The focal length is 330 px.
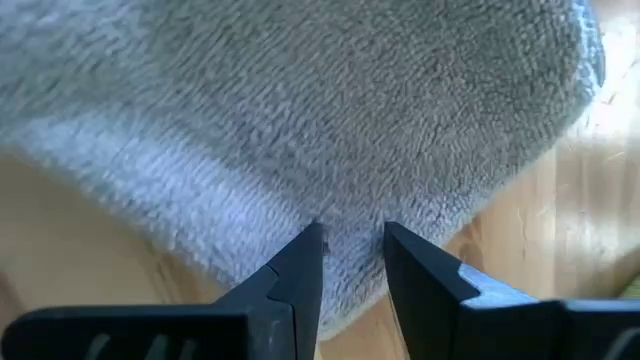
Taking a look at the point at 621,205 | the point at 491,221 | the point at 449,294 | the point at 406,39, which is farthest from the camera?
the point at 621,205

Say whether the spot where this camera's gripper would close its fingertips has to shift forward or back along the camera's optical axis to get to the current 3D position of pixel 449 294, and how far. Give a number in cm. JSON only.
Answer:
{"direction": "back", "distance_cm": 4.7}

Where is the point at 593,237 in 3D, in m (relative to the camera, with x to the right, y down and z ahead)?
(0.149, 0.032, 0.179)

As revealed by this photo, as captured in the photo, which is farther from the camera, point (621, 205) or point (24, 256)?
point (621, 205)

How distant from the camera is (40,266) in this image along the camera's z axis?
4.17 inches

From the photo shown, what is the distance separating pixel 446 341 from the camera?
63 millimetres

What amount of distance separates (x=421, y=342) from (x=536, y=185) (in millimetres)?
120

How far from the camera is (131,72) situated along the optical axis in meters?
0.096

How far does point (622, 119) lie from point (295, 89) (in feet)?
0.552

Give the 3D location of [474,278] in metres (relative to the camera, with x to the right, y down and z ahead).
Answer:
(0.031, 0.020, 0.068)

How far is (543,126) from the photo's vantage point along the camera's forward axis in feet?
0.423

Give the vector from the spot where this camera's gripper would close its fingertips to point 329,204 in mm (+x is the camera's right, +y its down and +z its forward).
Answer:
(-9, -10, 13)

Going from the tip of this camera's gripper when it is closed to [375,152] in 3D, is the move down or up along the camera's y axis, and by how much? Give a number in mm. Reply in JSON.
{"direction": "up", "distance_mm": 29}

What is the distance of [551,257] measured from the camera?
0.174m

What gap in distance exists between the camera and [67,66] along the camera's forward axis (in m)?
0.091

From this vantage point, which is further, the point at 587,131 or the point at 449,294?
the point at 587,131

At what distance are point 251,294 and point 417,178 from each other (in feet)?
0.279

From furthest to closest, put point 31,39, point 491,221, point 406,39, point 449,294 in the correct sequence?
point 491,221, point 406,39, point 31,39, point 449,294

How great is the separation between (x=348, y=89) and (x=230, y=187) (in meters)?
0.053

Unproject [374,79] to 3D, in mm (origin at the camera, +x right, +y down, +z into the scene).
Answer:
(17, -36, 115)

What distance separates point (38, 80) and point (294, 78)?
7.3cm

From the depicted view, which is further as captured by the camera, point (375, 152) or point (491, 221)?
point (491, 221)

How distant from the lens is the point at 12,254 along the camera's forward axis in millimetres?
103

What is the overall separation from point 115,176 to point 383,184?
9.1 centimetres

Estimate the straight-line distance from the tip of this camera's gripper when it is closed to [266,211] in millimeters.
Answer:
34

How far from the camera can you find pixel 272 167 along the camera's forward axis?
0.114 meters

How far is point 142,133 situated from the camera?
0.101 meters
